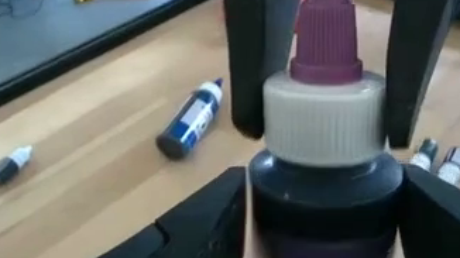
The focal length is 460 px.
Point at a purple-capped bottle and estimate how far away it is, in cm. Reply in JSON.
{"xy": [325, 175], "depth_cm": 9.6}
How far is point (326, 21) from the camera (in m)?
0.09
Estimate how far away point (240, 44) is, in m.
0.11
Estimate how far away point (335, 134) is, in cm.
9.2
